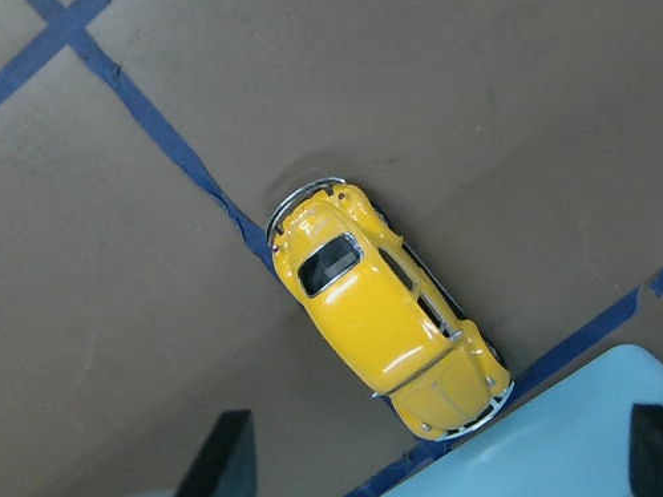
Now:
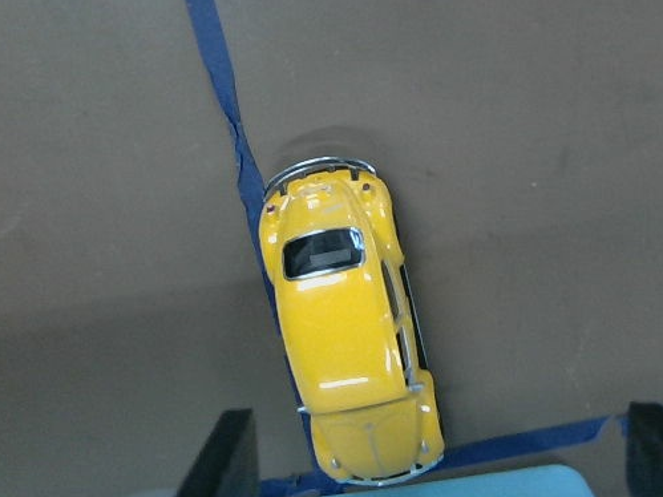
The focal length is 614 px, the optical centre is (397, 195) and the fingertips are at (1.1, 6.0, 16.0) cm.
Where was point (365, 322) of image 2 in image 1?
[389, 303]
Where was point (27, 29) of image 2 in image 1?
[29, 201]
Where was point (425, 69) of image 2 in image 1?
[345, 80]
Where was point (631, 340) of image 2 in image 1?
[625, 215]
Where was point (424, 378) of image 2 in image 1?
[465, 326]
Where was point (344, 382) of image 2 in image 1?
[399, 359]
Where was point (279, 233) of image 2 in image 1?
[291, 265]
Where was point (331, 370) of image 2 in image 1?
[383, 354]
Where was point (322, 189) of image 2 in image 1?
[308, 214]
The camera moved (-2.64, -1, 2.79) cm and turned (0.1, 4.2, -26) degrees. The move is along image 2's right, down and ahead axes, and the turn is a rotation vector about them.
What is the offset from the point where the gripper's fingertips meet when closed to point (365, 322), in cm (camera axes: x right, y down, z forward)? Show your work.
Match in image 1: (389, 303)
Lens distortion: small
Corrected for the turn = (389, 303) rotated by (-0.1, -4.2, 26) degrees = (298, 280)
Shift in x = 298 - 365 = -67 px
Pixels from centre = 298 - 397 = -99 px
Depth = (focal length * move right - pixels from centre * move ahead) / shift = (614 * (-2.64) - (-99) * 2.79) / (-67) = (-1620.96 - (-276.21)) / (-67) = -1344.75 / (-67) = 20.1 cm
Right of the camera = (x - centre x) * depth / focal length = (365 - 397) * 20.1 / 614 = -1.0 cm
Down from the camera = (y - centre y) * depth / focal length = (322 - 195) * 20.1 / 614 = 4.2 cm
Offset = (right, down, depth) - fingertips = (-1.0, 4.2, 20.1) - (1.1, 6.0, 16.0) = (-2.1, -1.8, 4.1) cm
If I closed now, would that point be between the fingertips? no
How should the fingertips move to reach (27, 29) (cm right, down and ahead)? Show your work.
Match in image 1: (29, 201)
Lens distortion: small
Corrected for the turn = (29, 201) rotated by (-0.1, -4.2, 26) degrees = (3, 22)
Shift in x = 3 - 27 = -24 px
Pixels from centre = 3 - 397 = -394 px
Depth = (focal length * move right - pixels from centre * move ahead) / shift = (614 * (-2.64) - (-394) * 2.79) / (-24) = (-1620.96 - (-1099.26)) / (-24) = -521.7 / (-24) = 21.7 cm
Right of the camera = (x - centre x) * depth / focal length = (27 - 397) * 21.7 / 614 = -13.1 cm
Down from the camera = (y - centre y) * depth / focal length = (29 - 195) * 21.7 / 614 = -5.9 cm
Offset = (right, down, depth) - fingertips = (-13.1, -5.9, 21.7) - (1.1, 6.0, 16.0) = (-14.2, -11.9, 5.7) cm
If I closed now, would that point be between the fingertips? no
